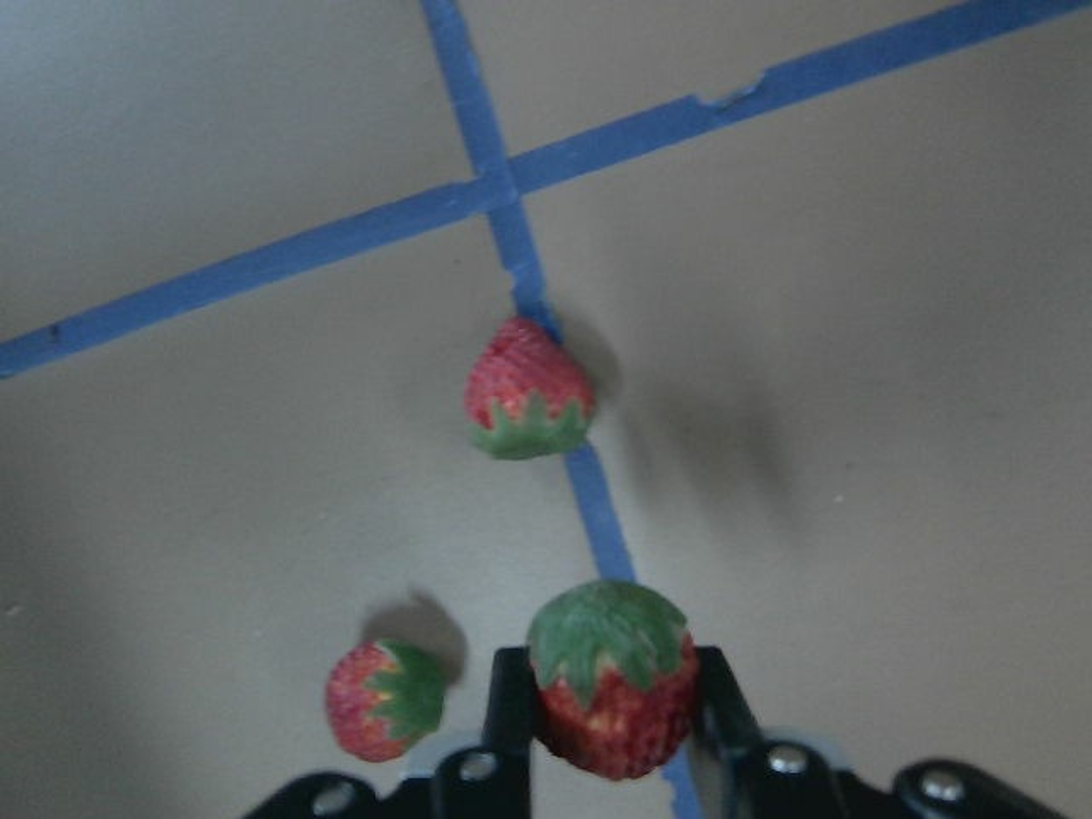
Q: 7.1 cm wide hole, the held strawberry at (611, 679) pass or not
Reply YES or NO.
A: YES
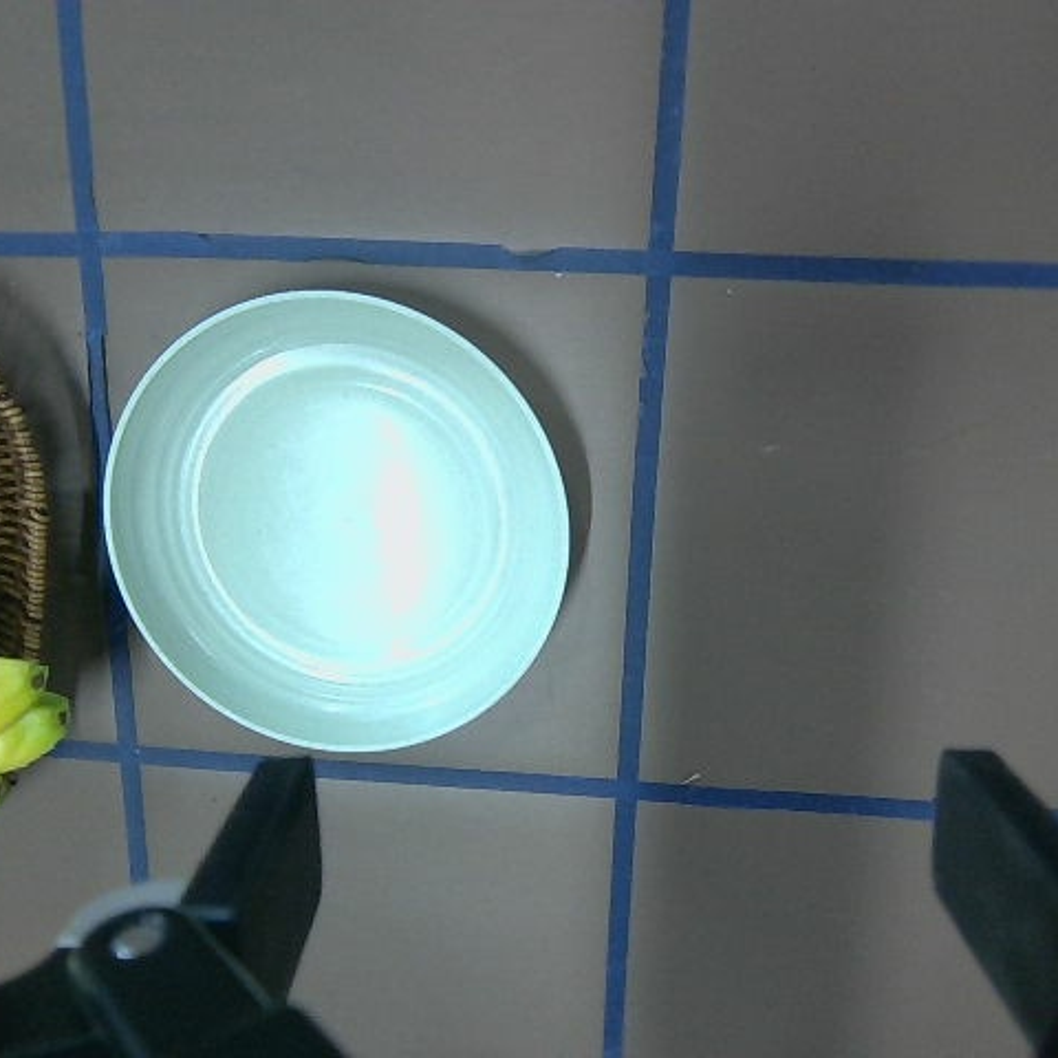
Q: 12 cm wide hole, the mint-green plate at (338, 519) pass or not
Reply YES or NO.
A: NO
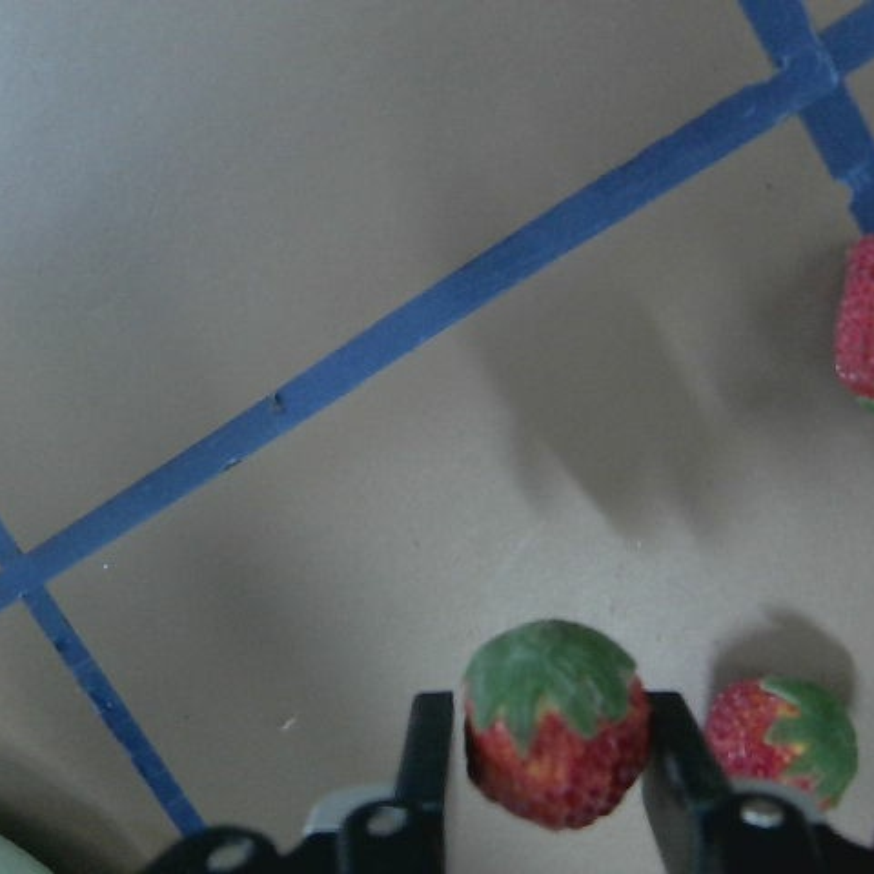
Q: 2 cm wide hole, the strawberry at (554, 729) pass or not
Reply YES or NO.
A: NO
